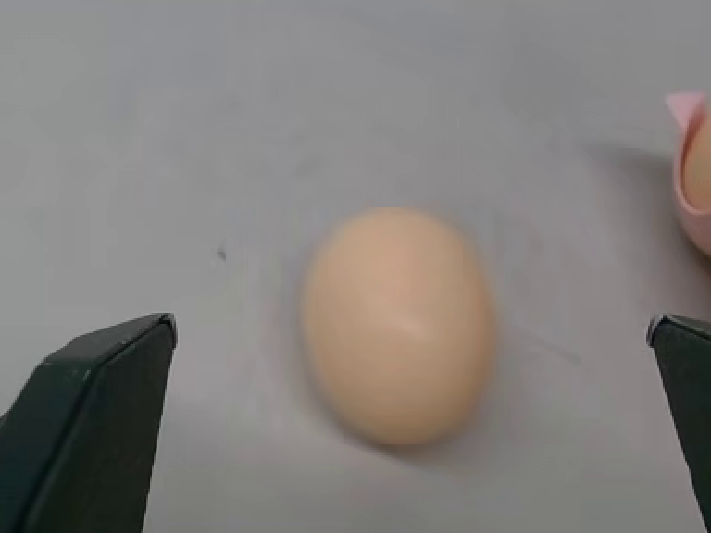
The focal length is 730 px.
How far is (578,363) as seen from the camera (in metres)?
0.166

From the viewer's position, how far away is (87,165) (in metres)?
0.178

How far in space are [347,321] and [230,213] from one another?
0.056 m

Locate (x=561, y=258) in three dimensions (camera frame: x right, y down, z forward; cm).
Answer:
(5.1, -0.2, 18.3)

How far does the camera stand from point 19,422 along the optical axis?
0.218ft

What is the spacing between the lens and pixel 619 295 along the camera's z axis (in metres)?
0.179

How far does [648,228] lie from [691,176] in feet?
0.065

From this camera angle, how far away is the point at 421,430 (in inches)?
5.11

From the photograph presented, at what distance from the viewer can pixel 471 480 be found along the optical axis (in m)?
0.147

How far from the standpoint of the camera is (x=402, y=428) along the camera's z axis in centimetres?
12.9

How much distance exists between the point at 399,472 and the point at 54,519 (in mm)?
94

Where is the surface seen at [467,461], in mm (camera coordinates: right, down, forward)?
(23, 40, 149)

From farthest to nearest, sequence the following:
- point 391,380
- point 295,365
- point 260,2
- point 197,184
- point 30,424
point 260,2
point 197,184
point 295,365
point 391,380
point 30,424

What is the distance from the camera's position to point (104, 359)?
0.076 m

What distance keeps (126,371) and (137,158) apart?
0.111 meters

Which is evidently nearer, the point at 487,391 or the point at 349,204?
the point at 487,391

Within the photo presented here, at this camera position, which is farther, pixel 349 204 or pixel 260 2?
pixel 260 2

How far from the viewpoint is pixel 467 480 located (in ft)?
0.481

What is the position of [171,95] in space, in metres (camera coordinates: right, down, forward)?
(-0.049, -0.045, 0.193)

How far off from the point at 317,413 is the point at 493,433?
0.123 feet

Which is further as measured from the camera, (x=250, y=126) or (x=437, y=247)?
(x=250, y=126)

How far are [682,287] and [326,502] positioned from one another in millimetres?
105

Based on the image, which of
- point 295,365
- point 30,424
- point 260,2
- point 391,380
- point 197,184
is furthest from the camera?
point 260,2
